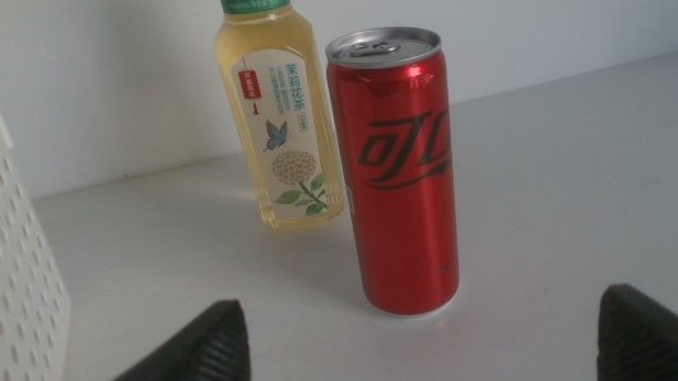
Operator: In the approach direction, what's the distance between the fingertips and the red can?
Robot: approx. 15.2 centimeters
Operator: Relative to my gripper, is the yellow drink bottle on the left or the right?
Robot: left
Operator: How far does the arm still need to advance before the fingertips are even with the yellow drink bottle?
Robot: approx. 25.4 centimeters
